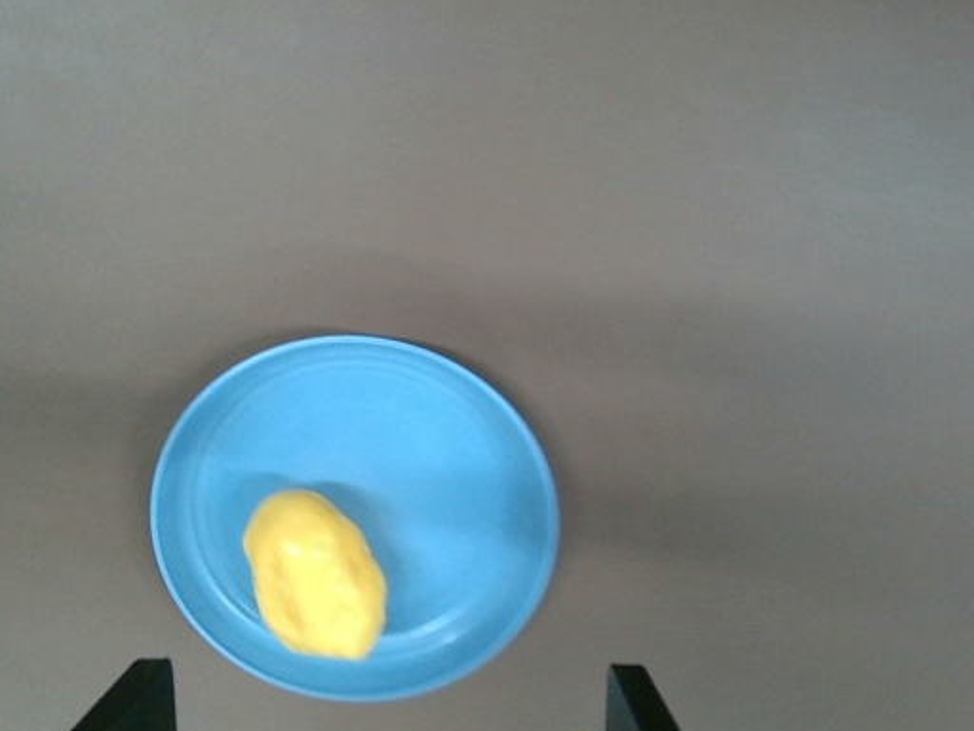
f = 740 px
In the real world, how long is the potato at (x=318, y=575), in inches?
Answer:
3.2 inches
